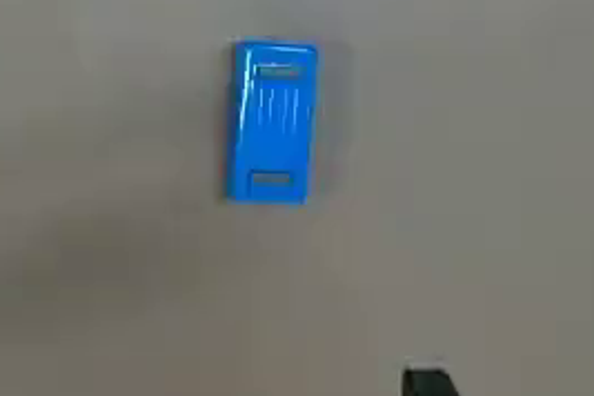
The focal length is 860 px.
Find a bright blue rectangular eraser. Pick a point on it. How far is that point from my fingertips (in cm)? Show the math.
Where the fingertips would meet: pixel (155, 377), depth ≈ 15.6 cm
Bright blue rectangular eraser: pixel (276, 72), depth ≈ 56.4 cm
Forward = object depth − fingertip depth = 56.4 − 15.6 = 40.8 cm
Right of the fingertips ≈ 5.7 cm
Down from the fingertips ≈ -5.6 cm
Total distance = √(forward² + right² + down²) = √(40.8² + 5.7² + (-5.6)²) = 41.6 cm
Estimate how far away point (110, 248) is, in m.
0.617
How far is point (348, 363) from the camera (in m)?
0.622
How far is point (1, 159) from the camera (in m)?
0.612
